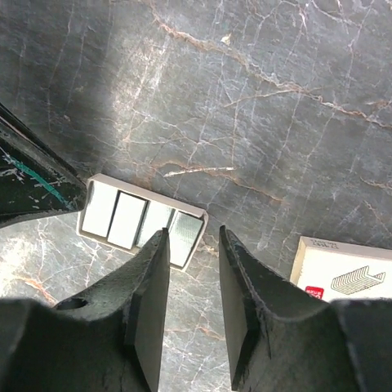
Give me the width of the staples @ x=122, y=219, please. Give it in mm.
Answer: 14 millimetres
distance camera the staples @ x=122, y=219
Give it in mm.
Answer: 172 millimetres
